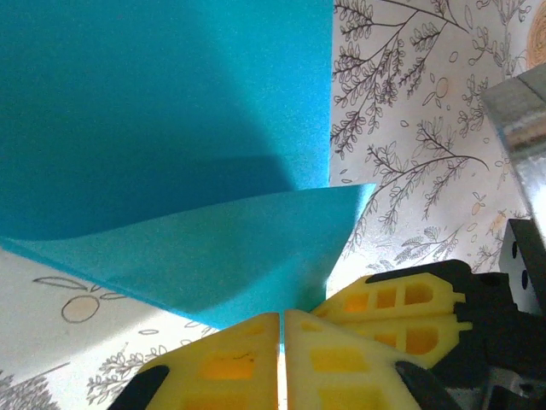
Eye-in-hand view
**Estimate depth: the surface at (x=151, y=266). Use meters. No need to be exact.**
0.09m

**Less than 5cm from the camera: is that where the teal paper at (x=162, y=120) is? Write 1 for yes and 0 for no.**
0

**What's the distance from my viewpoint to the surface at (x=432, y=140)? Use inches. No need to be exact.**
6in

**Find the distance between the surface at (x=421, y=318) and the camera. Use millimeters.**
108mm

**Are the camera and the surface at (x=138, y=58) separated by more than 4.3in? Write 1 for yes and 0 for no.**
0

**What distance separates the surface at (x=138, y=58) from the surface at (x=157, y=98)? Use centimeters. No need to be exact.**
1cm

